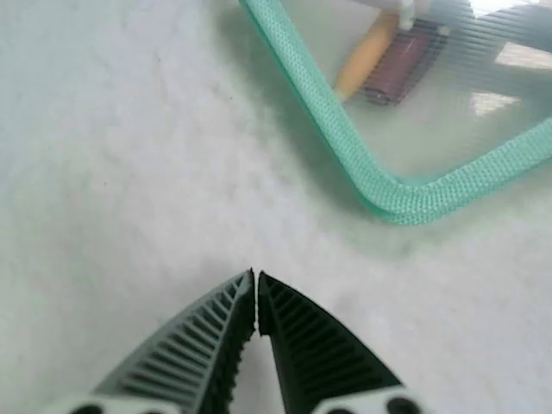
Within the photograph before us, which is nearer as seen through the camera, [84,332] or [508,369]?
[508,369]

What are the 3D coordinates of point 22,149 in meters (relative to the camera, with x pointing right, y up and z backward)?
(-0.116, 0.027, -0.179)

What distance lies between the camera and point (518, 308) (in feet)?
0.420

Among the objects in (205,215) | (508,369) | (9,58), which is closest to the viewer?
(508,369)

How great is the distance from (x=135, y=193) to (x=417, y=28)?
13.1 centimetres

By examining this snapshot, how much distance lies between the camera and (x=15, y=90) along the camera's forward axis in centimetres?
18.6

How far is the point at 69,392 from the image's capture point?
0.515 feet

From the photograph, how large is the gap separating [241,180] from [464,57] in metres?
0.096

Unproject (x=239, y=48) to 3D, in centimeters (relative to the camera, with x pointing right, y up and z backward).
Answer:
(-1.6, 6.8, -16.7)

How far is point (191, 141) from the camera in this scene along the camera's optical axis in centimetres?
16.2

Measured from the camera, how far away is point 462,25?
0.487 feet

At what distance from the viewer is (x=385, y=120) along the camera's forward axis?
14.6 cm

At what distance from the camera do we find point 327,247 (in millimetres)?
144

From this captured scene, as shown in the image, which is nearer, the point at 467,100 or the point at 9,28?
the point at 467,100

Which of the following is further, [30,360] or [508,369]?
[30,360]

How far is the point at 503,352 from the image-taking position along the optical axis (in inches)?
4.93

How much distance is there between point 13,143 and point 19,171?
1.4 cm

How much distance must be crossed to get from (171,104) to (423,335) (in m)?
0.133

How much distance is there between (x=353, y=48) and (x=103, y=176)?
0.117 m

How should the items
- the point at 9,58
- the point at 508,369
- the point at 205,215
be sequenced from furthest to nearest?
the point at 9,58 → the point at 205,215 → the point at 508,369

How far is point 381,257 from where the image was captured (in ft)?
0.455

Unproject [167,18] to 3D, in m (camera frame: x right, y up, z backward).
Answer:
(-0.049, 0.085, -0.175)

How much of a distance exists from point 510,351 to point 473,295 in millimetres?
20
